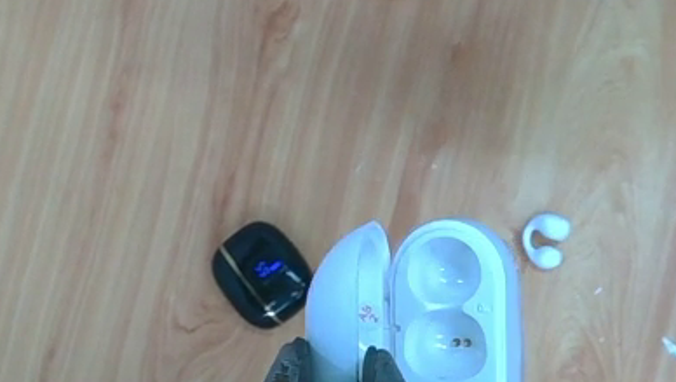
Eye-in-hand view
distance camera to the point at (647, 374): 37 centimetres.
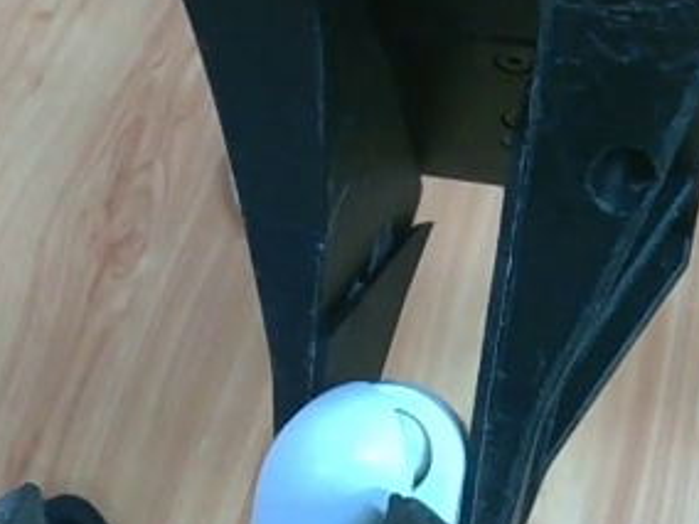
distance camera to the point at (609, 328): 20 centimetres.
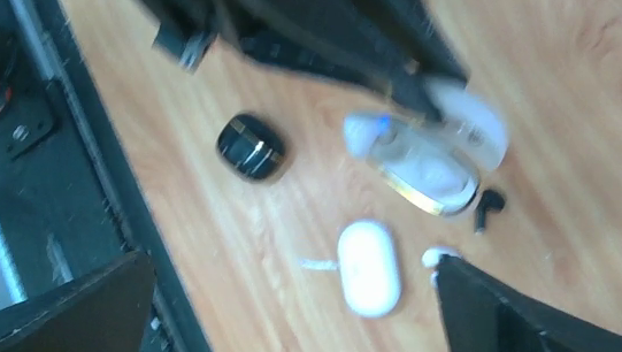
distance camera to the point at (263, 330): 38 centimetres.
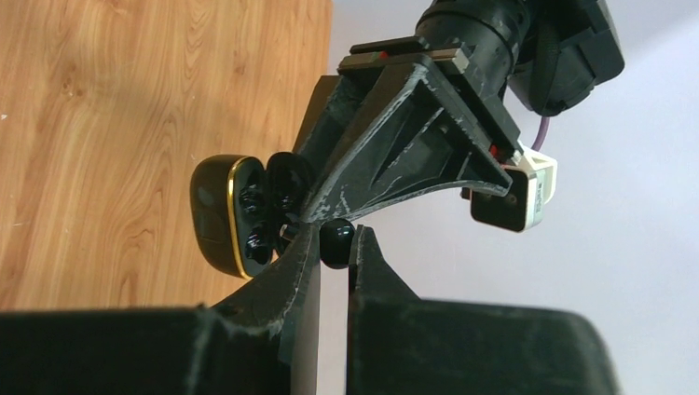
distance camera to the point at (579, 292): 53 centimetres.
